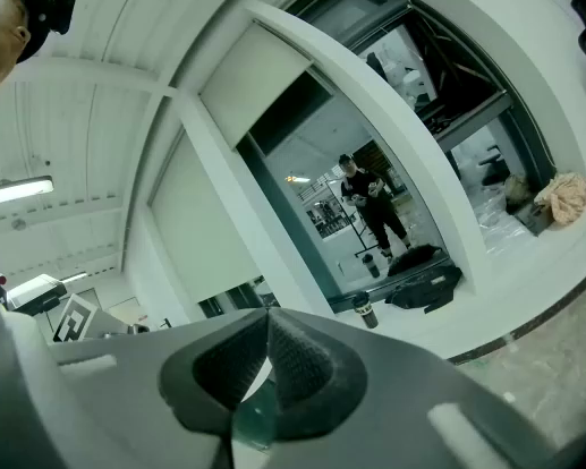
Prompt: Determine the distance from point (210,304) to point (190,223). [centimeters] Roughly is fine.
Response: About 112 centimeters

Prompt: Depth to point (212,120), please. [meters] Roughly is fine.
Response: About 1.01 meters

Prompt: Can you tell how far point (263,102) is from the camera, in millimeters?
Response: About 834 millimeters

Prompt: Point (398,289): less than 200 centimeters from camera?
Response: Yes

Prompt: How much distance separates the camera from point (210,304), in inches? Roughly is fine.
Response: About 76 inches

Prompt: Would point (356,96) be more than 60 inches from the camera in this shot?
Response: No

